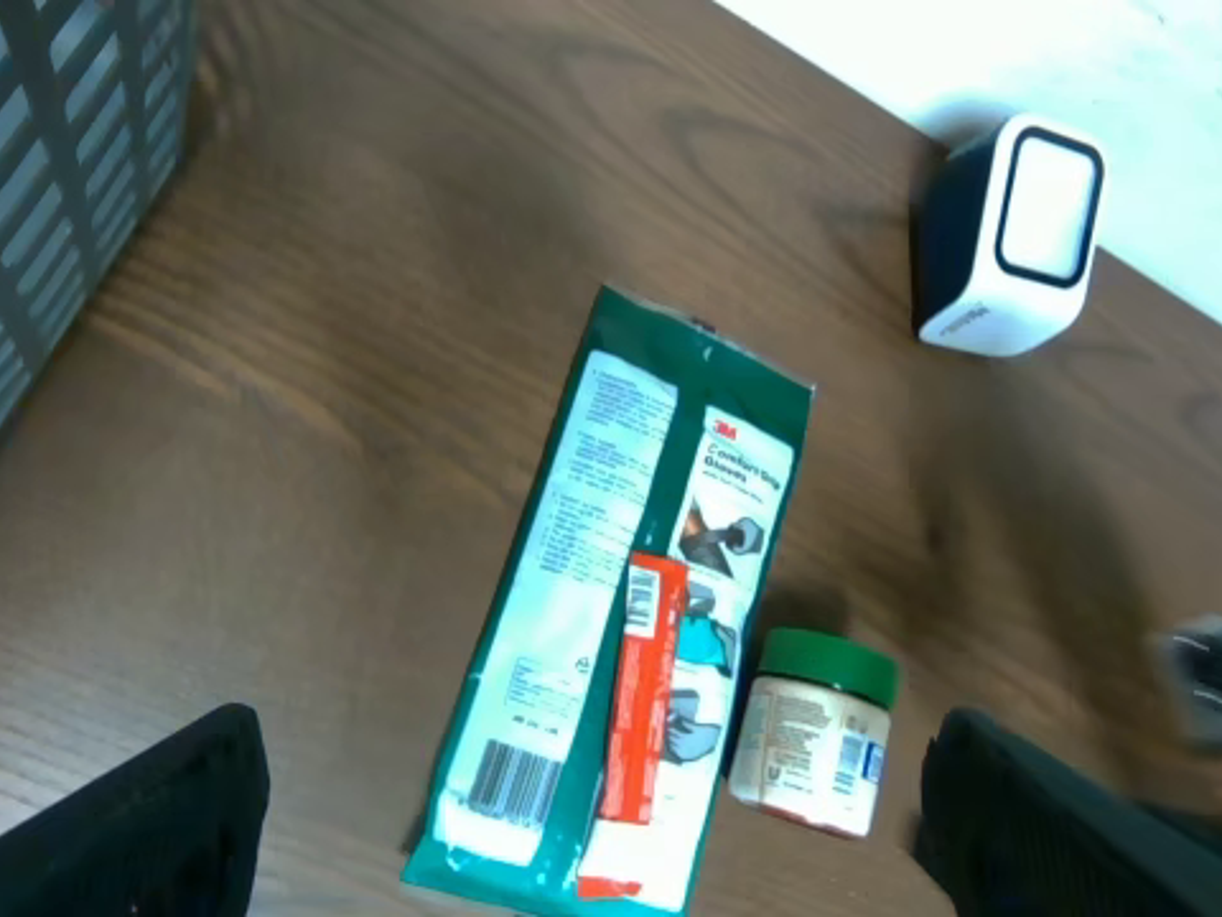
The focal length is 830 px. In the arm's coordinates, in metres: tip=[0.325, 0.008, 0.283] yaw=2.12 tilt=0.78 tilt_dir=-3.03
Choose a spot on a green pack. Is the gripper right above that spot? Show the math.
Green pack: at (675, 434)
Going straight down, the gripper lands at: (325, 680)
Offset right in the picture ≈ 0.164 m
Offset up in the picture ≈ 0.125 m
Picture right, in the arm's axes = (cos(yaw), sin(yaw)) = (cos(2.12), sin(2.12)) = (-0.522, 0.853)
Picture up, in the arm's axes = (-sin(yaw), cos(yaw)) = (-0.853, -0.522)
Move = offset right × picture right + offset up × picture up = 0.164 × (-0.522, 0.853) + 0.125 × (-0.853, -0.522) = (-0.192, 0.075) m
Goal = tip + move = (0.325, 0.008) + (-0.192, 0.075) = (0.133, 0.083) m
Length of the move = √((-0.192)² + 0.075²) = 0.206 m
Lined up (within 0.02 m)? 0.206 ≥ 0.02, so no
